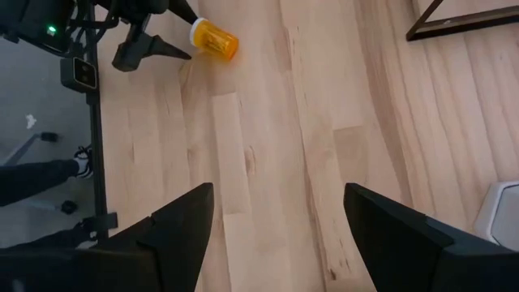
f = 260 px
Tell me whether the jaws would still fall short of the white cap once pushed 0.5 m along their axis.
No.

My hand camera: how far up or down to the white cap from my aim?
0.098 m up.

Determine the axial distance between the fingertips and the small orange medicine bottle.
0.340 m.

Please state the horizontal and vertical adjustment that aligns the gripper's axis with the small orange medicine bottle.
0.076 m to the left, 0.068 m up.

how much to nudge the hand left or right for the white cap
0.098 m to the left.

